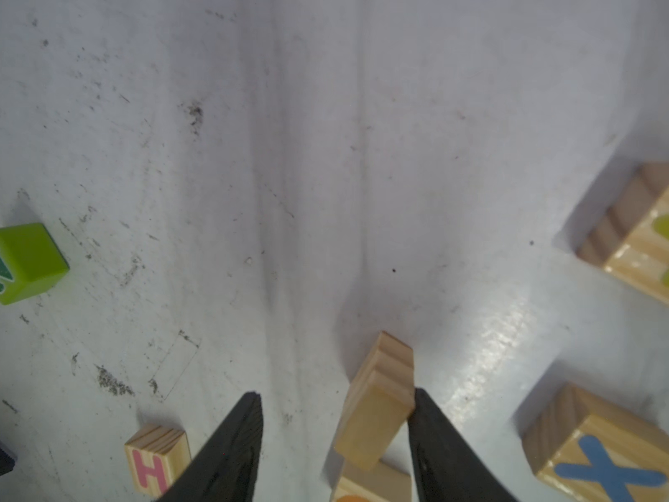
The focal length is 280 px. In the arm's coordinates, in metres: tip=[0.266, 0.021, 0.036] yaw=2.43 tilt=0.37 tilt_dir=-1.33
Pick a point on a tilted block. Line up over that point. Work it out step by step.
Tilted block: at (378, 403)
Spot straight below the gripper: (352, 359)
Error right in the image ≈ 0.015 m
Error up in the image ≈ 0.007 m (measured parallel to the ground, though from here the point appears below the landing spot)
Image right, in the arm's axes = (cos(yaw), sin(yaw)) = (cos(2.43), sin(2.43)) = (-0.757, 0.653)
Image up, in the arm's axes = (-sin(yaw), cos(yaw)) = (-0.653, -0.757)
Move = error right * image right + error up * image up = 0.015 * (-0.757, 0.653) + 0.007 * (-0.653, -0.757) = (-0.016, 0.004) m
New position = tip + move = (0.266, 0.021) + (-0.016, 0.004) = (0.250, 0.025) m
Length of the move = sqrt((-0.016)^2 + 0.004^2) = 0.016 m
Lined up before moving (within 0.02 m)? 0.016 < 0.02, so yes
